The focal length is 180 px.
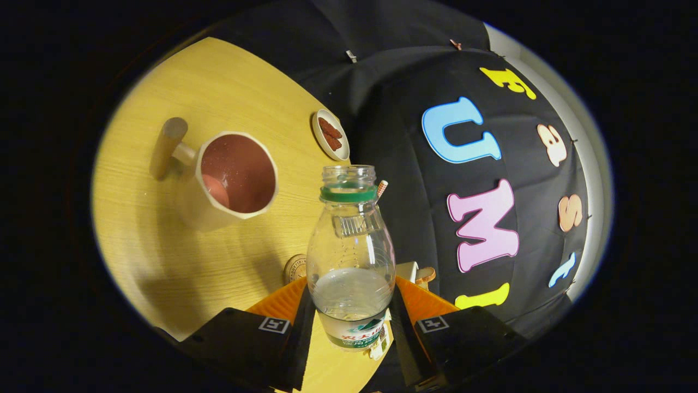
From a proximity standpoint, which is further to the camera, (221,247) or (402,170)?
(402,170)

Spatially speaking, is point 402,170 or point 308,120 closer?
point 308,120

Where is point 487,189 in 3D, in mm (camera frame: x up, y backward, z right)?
(63, -555, 528)

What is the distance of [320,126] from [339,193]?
540mm

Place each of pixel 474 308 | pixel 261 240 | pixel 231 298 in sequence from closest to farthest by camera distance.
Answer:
pixel 474 308 < pixel 231 298 < pixel 261 240

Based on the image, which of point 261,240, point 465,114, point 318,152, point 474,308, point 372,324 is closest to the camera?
point 474,308

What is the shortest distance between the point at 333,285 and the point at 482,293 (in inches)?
33.00

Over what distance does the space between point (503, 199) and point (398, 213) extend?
0.458 metres

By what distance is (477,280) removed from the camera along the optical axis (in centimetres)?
55.4

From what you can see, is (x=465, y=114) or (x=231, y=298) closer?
(x=231, y=298)

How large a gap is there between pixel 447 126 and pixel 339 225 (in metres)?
0.754

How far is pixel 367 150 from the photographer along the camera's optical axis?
72.4 cm

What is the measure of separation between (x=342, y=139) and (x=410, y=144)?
274mm

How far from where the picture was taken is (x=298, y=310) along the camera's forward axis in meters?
0.086

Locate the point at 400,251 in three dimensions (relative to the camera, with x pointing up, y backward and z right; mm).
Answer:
(-218, -673, 189)

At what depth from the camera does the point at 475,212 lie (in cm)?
57.4

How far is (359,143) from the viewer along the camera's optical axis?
738 millimetres

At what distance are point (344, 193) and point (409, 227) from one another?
0.624 m

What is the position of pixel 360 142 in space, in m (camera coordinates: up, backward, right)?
(0.307, -0.736, 0.033)

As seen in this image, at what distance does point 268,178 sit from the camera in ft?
0.539

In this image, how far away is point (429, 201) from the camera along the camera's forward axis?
0.638 metres

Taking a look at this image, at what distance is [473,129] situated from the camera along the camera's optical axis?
0.565 metres

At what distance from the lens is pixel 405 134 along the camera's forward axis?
667mm
